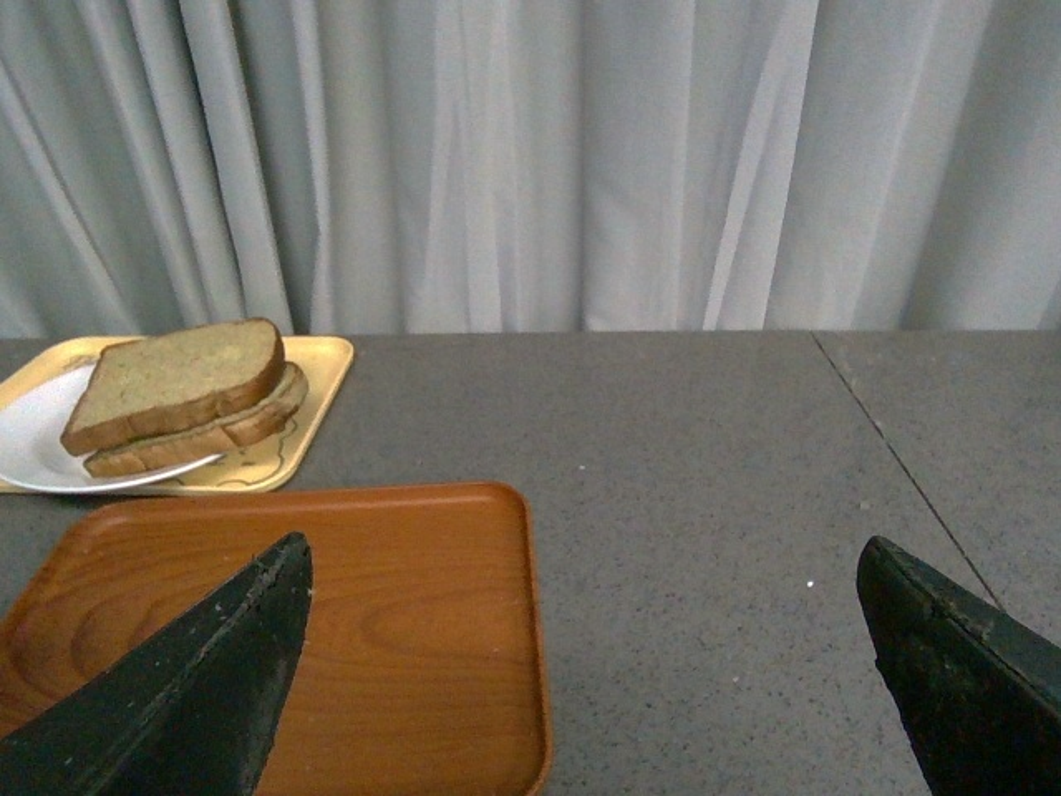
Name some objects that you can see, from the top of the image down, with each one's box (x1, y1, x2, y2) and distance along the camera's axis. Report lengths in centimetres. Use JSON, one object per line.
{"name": "white curtain", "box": [0, 0, 1061, 337], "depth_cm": 59.0}
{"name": "bread sandwich", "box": [61, 318, 308, 478], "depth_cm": 45.9}
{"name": "light yellow tray", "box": [0, 337, 355, 496], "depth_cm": 50.9}
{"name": "white plate", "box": [0, 365, 222, 494], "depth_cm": 52.2}
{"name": "brown wooden tray", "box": [0, 484, 552, 796], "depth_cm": 35.9}

